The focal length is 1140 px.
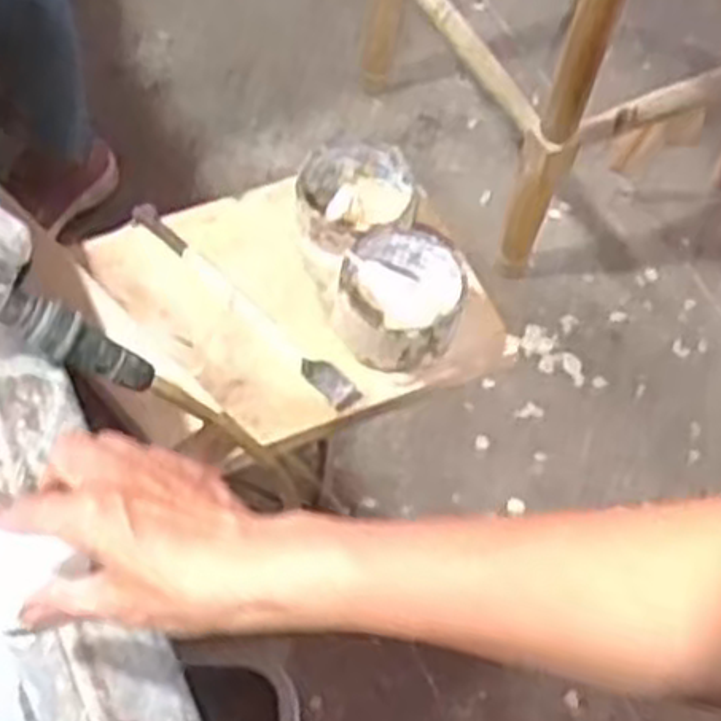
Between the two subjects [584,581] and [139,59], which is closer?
[584,581]

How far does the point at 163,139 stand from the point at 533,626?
1236 millimetres

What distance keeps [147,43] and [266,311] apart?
97.4cm

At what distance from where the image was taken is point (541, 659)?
0.410m

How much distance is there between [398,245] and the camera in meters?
0.758

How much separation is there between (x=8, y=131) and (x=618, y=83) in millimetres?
870

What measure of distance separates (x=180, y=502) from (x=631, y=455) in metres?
0.971

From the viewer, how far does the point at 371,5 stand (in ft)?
4.972

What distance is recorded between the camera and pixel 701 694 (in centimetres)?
38.3

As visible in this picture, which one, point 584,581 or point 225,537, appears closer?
point 584,581

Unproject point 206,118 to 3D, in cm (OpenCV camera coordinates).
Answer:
(-21.5, -33.5, 159.5)

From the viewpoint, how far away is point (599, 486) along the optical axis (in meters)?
1.353

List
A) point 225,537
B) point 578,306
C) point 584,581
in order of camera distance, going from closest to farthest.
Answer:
point 584,581, point 225,537, point 578,306

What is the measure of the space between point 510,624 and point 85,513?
7.15 inches

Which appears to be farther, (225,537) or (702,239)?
(702,239)

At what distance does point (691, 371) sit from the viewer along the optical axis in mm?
1442

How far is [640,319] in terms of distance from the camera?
1.485 m

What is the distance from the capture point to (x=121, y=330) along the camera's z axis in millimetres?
732

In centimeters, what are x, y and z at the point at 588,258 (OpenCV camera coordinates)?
(29.6, -13.2, 152.5)

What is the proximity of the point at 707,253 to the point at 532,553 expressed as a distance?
1247mm

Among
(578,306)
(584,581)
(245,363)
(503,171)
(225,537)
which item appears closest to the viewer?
(584,581)

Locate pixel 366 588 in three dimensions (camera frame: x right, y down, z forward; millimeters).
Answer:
(2, 86, 427)

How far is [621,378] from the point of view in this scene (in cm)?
143.2
